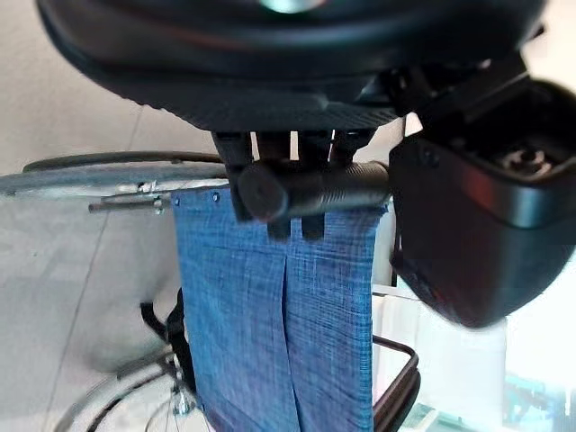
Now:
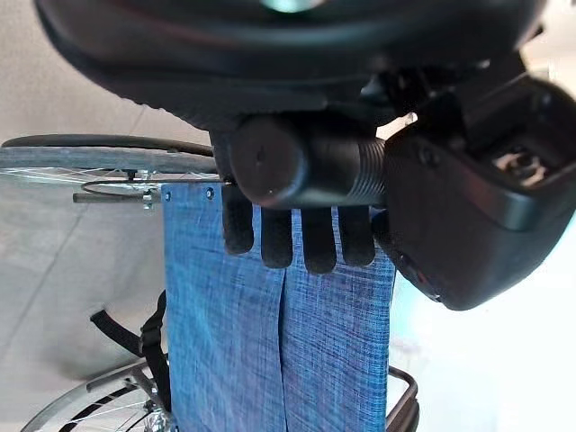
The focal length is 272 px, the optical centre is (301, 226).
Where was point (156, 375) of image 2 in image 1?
[181, 360]
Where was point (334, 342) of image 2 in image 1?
[328, 316]
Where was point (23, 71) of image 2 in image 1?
[27, 90]
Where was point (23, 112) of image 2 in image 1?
[32, 130]
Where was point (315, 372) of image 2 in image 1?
[314, 342]
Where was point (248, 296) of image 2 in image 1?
[256, 284]
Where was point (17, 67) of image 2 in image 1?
[20, 87]
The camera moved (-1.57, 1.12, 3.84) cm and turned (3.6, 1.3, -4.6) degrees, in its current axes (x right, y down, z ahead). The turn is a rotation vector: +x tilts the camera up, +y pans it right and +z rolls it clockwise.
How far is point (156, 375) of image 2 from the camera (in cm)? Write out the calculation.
In image 1: (181, 360)
Lens distortion: small
With the camera's turn undone = (181, 360) rotated by (-3.6, -1.3, 4.6) degrees = (158, 373)
Parallax in x = 158 - 156 = 2 px, too small to triangulate
Estimated depth ≈ 53.5 cm
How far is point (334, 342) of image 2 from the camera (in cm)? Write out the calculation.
In image 1: (328, 316)
Lens distortion: small
With the camera's turn undone = (328, 316) rotated by (-3.6, -1.3, 4.6) degrees = (314, 337)
Parallax in x = 314 - 334 = -20 px
Pixels from centre = 314 - 301 = 13 px
Depth = (focal length * move right - pixels from centre * move ahead) / parallax = (272 * (-1.57) - 13 * 3.84) / (-20) = (-427.04 - 49.92) / (-20) = -476.96 / (-20) = 23.8 cm
